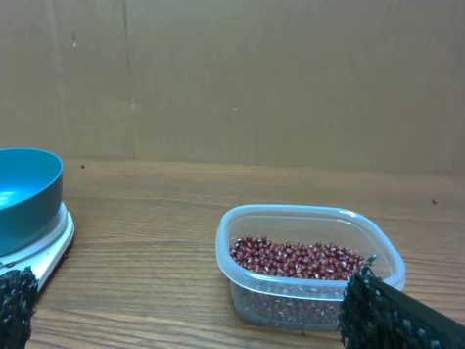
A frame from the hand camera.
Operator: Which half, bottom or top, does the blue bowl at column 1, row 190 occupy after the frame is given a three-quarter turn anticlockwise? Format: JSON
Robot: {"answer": "top"}
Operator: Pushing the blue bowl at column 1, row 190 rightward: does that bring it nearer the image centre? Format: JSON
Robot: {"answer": "yes"}
